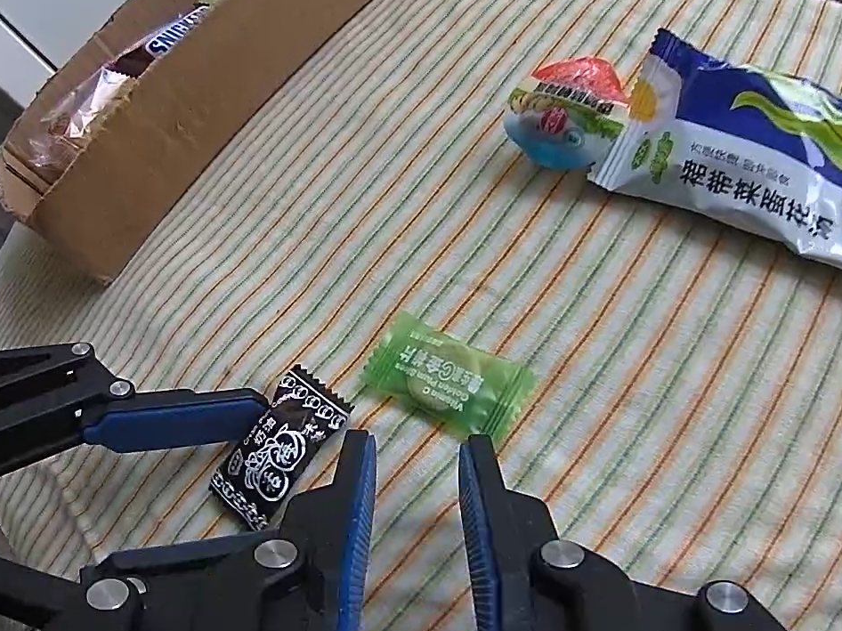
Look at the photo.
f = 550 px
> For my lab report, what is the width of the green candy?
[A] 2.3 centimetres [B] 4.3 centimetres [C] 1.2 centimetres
A
